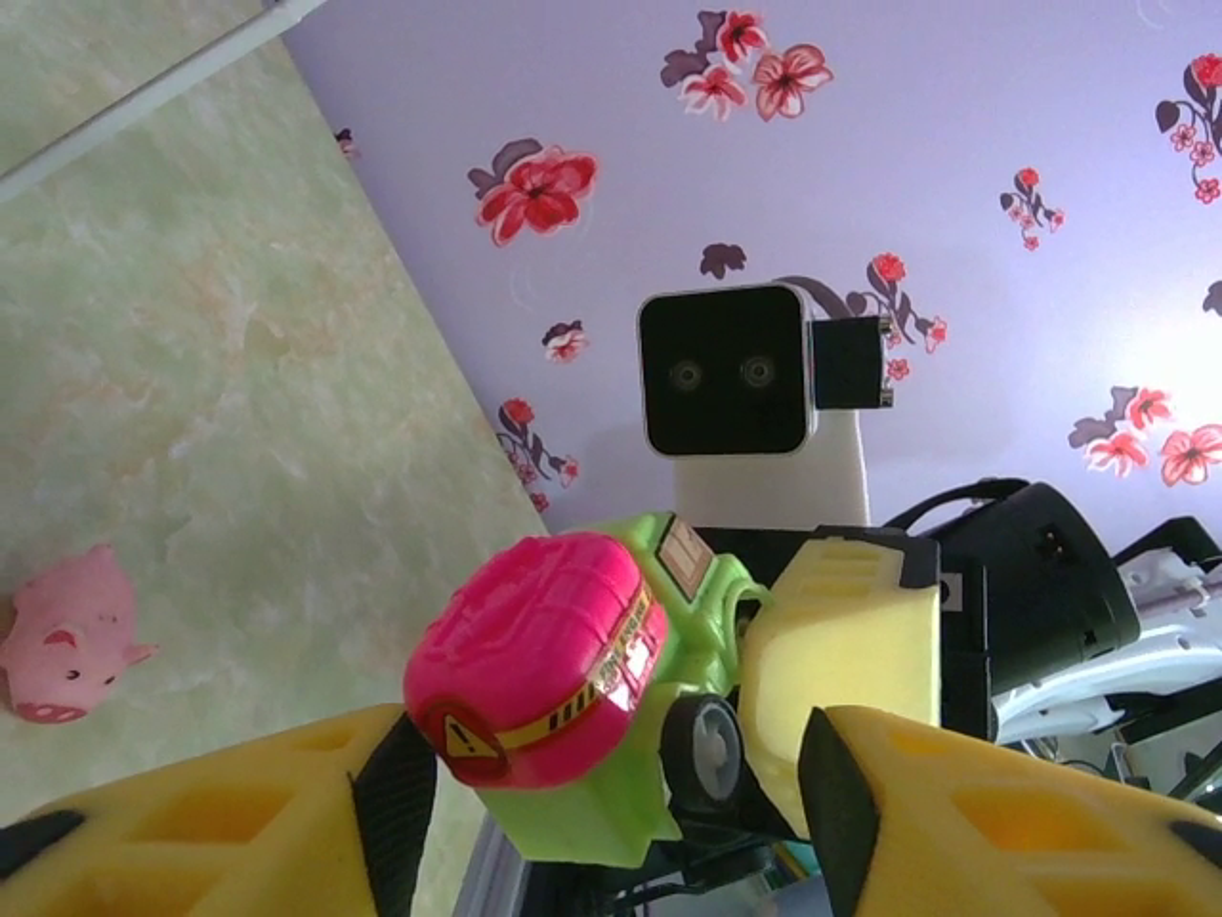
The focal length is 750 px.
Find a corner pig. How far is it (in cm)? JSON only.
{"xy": [69, 644], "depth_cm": 20.8}
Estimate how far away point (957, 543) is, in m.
0.232
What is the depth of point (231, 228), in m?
0.431
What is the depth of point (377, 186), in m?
0.692
